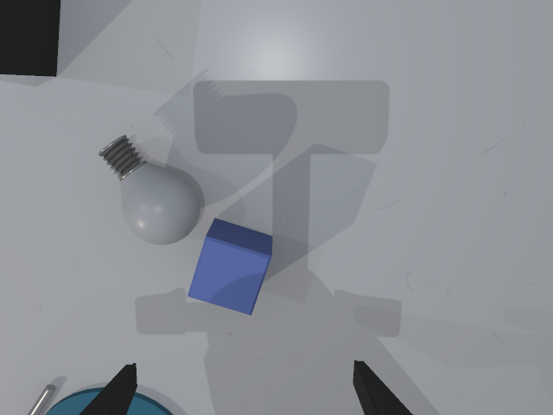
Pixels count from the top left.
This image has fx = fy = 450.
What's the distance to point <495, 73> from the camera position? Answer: 234 millimeters
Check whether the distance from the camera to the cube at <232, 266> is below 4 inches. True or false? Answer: false
